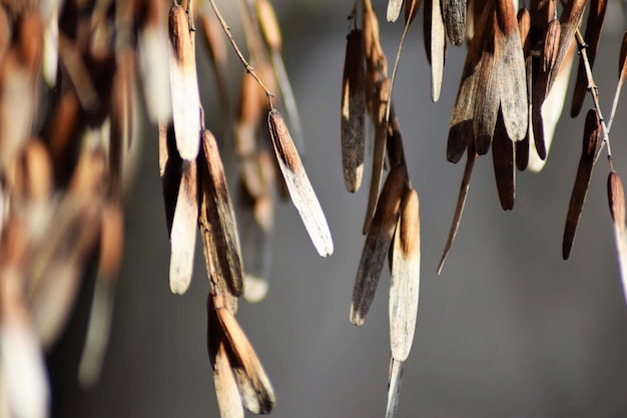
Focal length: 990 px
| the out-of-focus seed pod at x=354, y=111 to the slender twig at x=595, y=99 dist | 52 millimetres |
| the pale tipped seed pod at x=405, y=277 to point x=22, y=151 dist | 95 millimetres |
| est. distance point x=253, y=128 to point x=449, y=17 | 88 millimetres |
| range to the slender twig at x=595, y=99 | 195 millimetres |
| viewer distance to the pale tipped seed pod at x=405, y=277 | 194 millimetres |
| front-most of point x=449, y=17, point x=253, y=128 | point x=449, y=17 |
